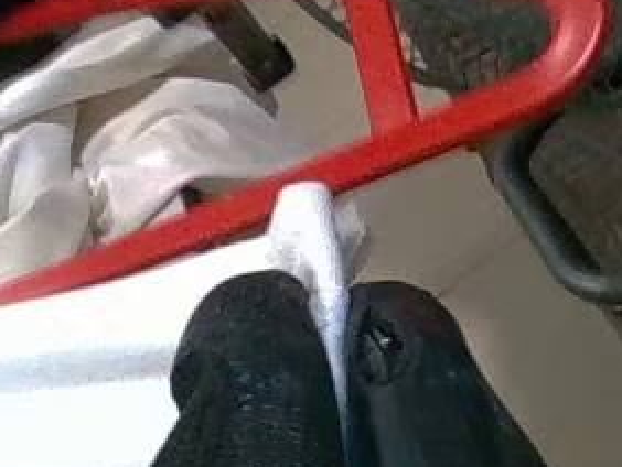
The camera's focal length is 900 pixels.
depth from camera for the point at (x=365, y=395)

About 7.6cm.

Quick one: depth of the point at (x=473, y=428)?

About 6.8cm.

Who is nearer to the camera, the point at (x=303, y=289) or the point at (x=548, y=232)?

The point at (x=303, y=289).

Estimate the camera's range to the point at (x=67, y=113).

About 41.7cm.

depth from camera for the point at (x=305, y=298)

About 9.1cm.

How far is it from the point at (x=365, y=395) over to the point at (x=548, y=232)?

About 56.3cm.

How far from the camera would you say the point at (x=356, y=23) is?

About 13.4cm.

